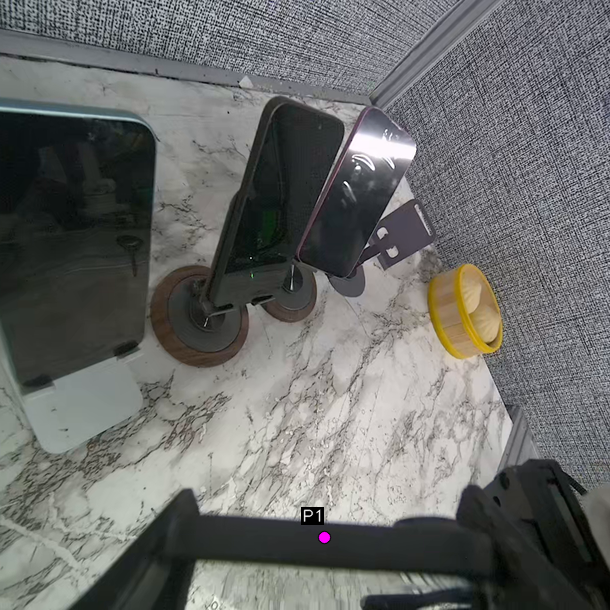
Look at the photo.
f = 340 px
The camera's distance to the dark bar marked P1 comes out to 6.7 centimeters.
